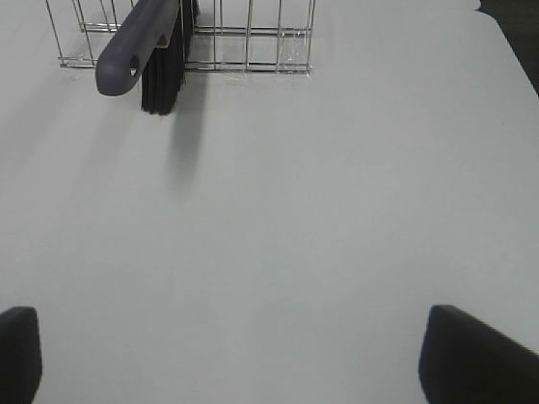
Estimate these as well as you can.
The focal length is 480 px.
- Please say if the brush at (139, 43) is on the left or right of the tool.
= left
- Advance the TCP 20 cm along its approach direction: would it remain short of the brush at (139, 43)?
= yes
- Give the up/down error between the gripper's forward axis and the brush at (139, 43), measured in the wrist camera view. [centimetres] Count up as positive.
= +6.2
